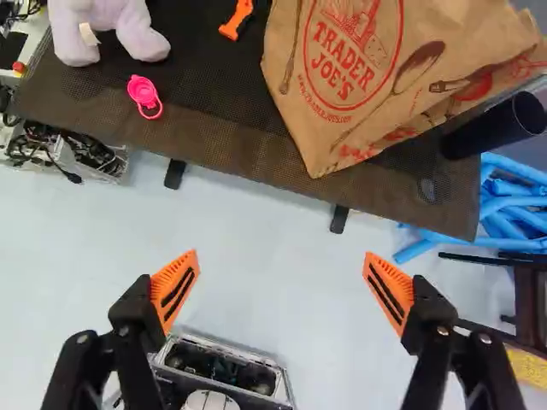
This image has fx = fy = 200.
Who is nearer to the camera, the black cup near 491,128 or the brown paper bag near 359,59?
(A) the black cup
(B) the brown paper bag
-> B
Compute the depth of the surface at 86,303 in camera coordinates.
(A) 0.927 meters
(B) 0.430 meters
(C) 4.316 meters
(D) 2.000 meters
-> A
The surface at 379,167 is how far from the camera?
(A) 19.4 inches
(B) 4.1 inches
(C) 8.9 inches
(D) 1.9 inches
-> A
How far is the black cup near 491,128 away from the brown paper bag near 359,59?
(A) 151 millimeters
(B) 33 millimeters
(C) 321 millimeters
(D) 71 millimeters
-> C
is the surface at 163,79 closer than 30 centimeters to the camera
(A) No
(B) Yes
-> A
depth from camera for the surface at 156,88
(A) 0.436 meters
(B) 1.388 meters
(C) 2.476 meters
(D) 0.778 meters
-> A
